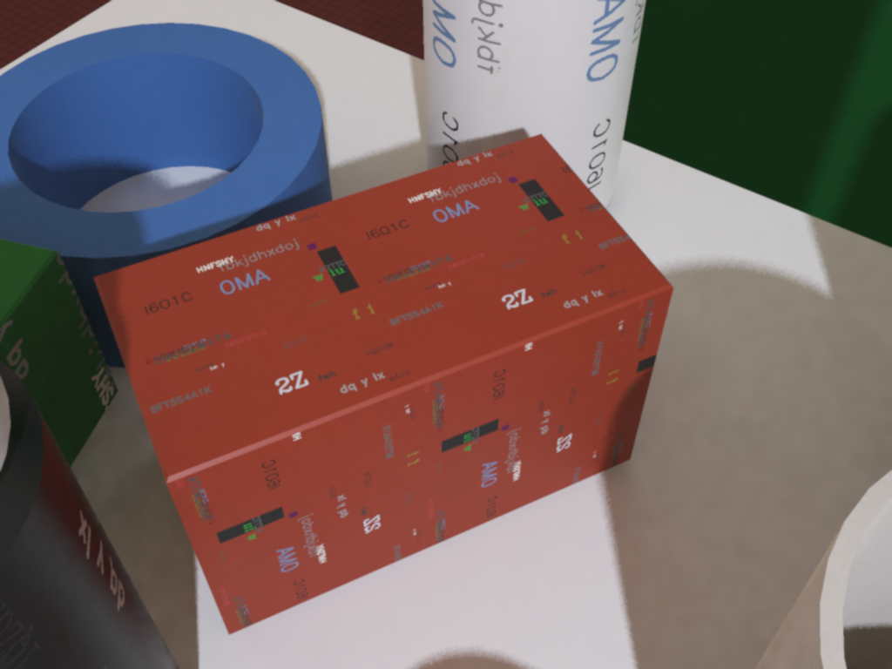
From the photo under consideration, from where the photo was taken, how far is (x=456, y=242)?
0.23m

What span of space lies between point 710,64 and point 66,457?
1.954 feet

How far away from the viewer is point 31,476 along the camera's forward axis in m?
0.14

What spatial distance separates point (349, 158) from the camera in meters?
0.37

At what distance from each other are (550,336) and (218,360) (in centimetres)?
7.2

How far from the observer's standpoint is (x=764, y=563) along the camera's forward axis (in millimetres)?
261

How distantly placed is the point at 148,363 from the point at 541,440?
0.10 metres

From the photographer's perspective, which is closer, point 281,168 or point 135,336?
point 135,336

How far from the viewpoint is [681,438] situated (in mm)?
286

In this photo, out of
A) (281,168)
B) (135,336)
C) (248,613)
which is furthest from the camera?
(281,168)

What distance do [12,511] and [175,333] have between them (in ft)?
0.28

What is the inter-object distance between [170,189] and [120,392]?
0.296 feet

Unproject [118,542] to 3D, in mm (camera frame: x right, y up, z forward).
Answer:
(-87, -55, 266)

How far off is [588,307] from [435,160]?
0.405ft

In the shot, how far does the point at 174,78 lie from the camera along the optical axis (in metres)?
0.33

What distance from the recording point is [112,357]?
0.30 metres

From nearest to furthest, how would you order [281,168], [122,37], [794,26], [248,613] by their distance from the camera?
1. [248,613]
2. [281,168]
3. [122,37]
4. [794,26]

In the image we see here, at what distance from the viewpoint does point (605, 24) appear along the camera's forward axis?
27.4 centimetres

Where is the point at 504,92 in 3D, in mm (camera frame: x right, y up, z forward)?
(17, 70, 287)

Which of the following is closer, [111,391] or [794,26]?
[111,391]

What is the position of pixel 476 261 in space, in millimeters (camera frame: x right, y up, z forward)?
(7, 17, 230)

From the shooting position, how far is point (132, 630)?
0.18 m
